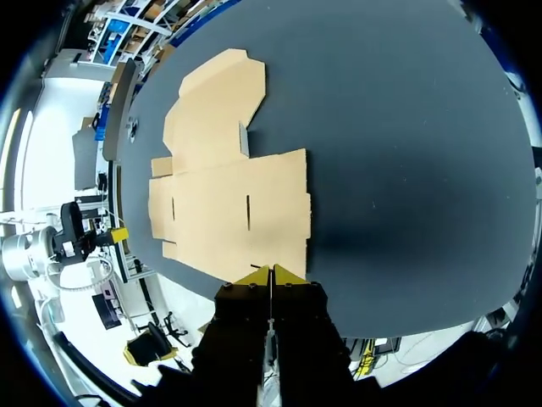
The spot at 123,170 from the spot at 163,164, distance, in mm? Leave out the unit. 491
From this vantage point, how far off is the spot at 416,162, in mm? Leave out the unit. 129
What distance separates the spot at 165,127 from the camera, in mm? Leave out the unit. 327
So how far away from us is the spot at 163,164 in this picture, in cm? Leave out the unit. 30.4
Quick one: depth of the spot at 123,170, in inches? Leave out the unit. 21.7
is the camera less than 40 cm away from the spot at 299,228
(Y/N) Y
